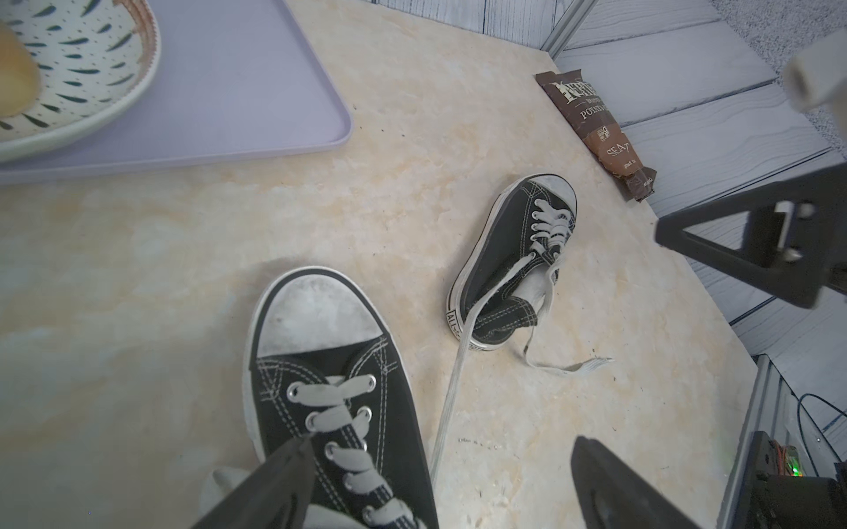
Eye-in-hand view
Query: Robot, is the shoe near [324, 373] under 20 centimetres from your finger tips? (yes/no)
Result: Yes
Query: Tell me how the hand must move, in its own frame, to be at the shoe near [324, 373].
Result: Left: 5.8 centimetres, down: 2.5 centimetres and forward: 5.7 centimetres
